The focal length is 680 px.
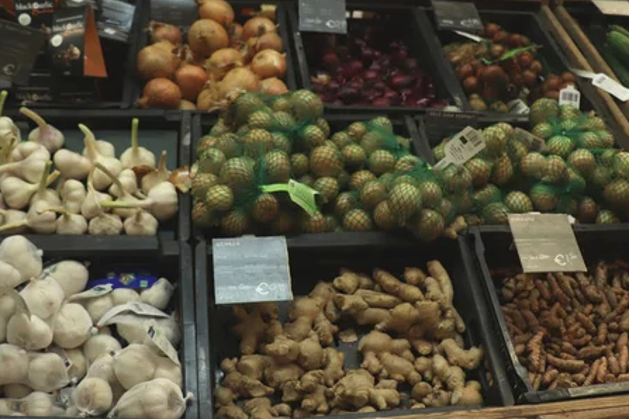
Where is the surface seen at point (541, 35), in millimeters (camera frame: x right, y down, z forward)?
(1069, -820, 3216)

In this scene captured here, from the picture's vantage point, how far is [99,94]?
2.51 m

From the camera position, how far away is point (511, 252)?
2166 mm

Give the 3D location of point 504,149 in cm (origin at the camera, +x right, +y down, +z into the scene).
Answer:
(64, -20, 231)

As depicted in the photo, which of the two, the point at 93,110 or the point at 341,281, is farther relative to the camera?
the point at 93,110

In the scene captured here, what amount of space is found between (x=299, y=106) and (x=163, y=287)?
2.57 ft

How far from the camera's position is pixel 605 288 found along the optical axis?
7.09ft

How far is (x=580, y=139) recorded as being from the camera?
2.44m

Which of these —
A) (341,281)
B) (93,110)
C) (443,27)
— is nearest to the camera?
(341,281)

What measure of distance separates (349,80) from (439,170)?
96cm

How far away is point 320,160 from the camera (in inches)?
84.4

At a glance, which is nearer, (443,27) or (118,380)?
(118,380)

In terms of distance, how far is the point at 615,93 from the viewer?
9.01 ft

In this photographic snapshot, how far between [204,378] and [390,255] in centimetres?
74

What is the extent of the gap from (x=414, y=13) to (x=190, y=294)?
1954 millimetres

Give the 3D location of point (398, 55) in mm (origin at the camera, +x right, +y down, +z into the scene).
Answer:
(386, -705, 3117)

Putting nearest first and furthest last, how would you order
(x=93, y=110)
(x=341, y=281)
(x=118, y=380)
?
(x=118, y=380), (x=341, y=281), (x=93, y=110)

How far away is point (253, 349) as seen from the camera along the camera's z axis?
1869 millimetres

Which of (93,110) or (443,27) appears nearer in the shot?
(93,110)

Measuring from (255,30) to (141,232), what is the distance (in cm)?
130

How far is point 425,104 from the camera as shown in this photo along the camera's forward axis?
278 cm

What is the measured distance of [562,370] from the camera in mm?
1917

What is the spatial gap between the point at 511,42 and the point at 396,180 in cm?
146
